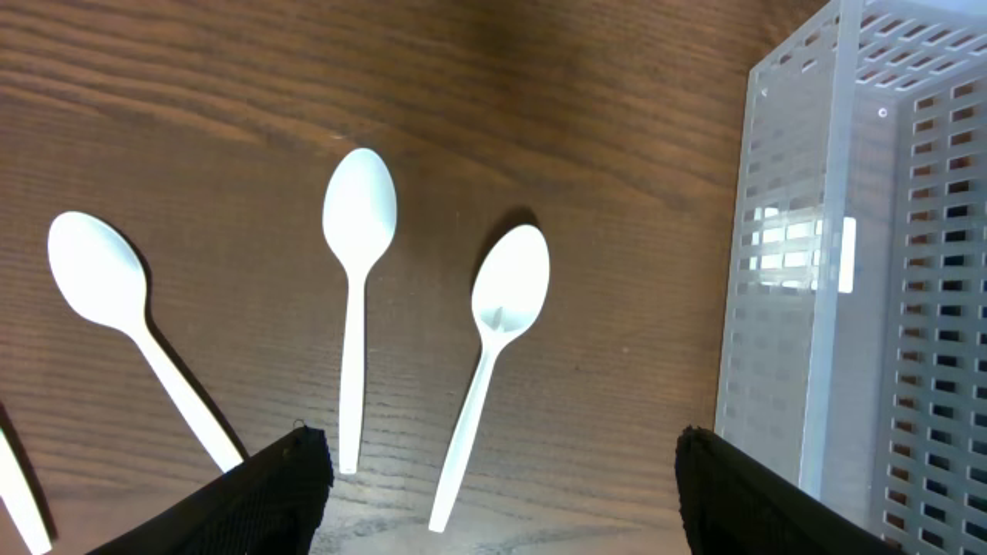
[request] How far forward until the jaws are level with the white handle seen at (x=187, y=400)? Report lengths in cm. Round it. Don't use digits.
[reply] thirteen centimetres
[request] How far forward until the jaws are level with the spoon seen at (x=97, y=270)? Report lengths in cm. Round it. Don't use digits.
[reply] fifteen centimetres
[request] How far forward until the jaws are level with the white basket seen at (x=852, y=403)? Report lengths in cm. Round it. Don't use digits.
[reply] seventeen centimetres
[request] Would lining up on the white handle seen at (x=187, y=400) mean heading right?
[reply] no
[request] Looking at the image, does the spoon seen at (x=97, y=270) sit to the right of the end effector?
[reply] no
